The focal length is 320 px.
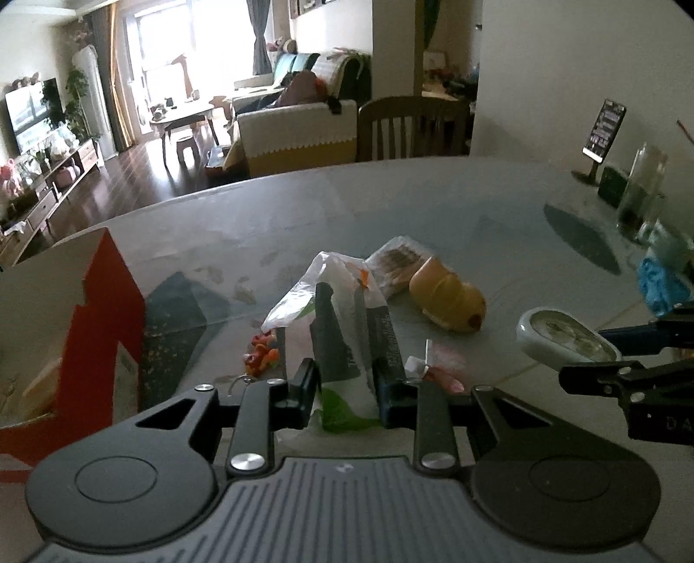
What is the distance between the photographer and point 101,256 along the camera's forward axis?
224 millimetres

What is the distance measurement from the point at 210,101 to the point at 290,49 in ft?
3.874

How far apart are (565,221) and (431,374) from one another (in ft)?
1.298

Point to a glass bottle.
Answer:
(642, 191)

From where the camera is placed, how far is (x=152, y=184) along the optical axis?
244.7 centimetres

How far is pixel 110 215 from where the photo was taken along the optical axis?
2.080 meters

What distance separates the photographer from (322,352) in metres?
0.130

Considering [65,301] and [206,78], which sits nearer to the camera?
[65,301]

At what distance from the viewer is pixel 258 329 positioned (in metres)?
0.290

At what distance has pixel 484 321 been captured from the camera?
0.955 feet

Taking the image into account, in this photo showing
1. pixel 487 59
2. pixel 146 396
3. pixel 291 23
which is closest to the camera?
pixel 146 396

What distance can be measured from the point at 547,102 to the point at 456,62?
4.143m

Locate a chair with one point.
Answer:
(412, 126)

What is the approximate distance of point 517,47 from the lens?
670 mm

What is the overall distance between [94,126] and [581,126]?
15.410 ft

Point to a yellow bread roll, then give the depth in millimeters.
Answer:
[449,299], 262 millimeters

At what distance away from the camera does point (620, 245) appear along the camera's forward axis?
0.387m

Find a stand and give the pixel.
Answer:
(593, 173)

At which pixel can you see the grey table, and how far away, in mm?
(391, 208), 442 mm

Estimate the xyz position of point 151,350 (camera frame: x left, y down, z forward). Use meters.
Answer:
(0.186, 0.059, 0.272)

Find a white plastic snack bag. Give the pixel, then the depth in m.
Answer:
[338,312], 0.135 m

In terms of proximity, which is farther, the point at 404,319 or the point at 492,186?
the point at 492,186

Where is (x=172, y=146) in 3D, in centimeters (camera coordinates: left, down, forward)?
(192.2, -161.6, 303.5)
